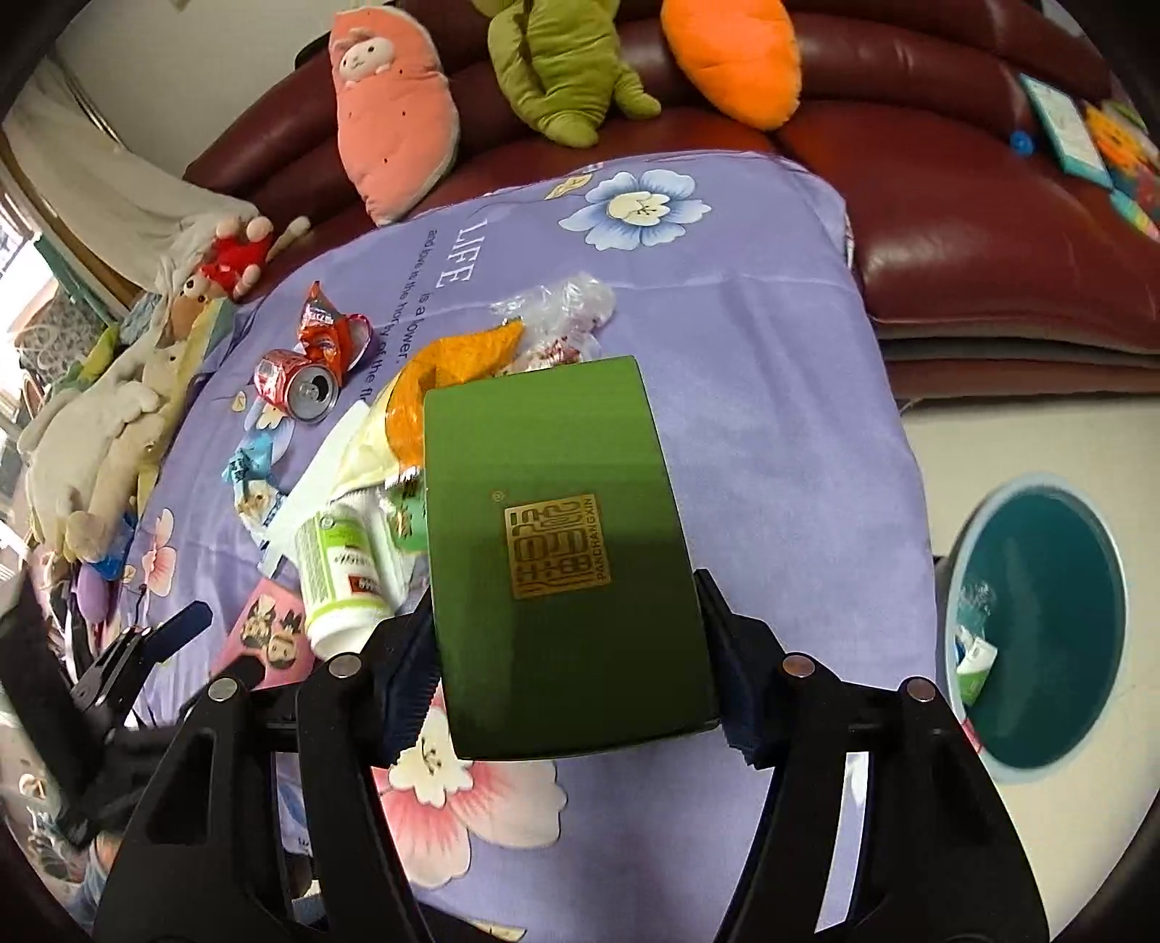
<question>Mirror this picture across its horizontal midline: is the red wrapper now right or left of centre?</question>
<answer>left</answer>
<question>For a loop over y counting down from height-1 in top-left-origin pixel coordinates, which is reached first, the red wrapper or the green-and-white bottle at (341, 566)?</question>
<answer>the green-and-white bottle</answer>
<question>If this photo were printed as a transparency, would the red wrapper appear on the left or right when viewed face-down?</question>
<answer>right</answer>
